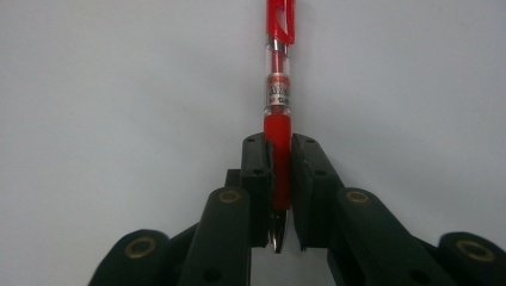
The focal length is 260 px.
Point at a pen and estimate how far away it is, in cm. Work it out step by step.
Position in the image: (276, 120)
Edge pixels: (263, 125), (290, 126)
Size in the image = sqrt((290 - 263)^2 + (126 - 125)^2) = 27 px
Actual size ≈ 1.1 cm
Distance = focal length * actual size / size in the image = 260 * 1.1 / 27 = 10.6 cm
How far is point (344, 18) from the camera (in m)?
0.156
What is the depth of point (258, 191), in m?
0.080
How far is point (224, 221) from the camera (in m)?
0.064
